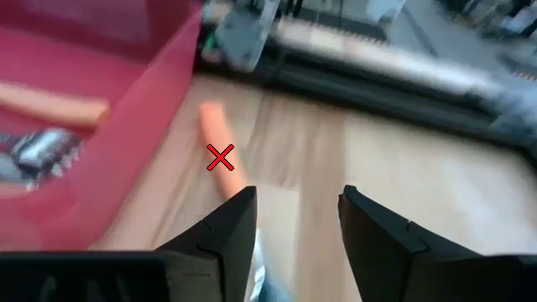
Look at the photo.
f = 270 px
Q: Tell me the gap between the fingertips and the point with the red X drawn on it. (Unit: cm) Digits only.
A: 9.6
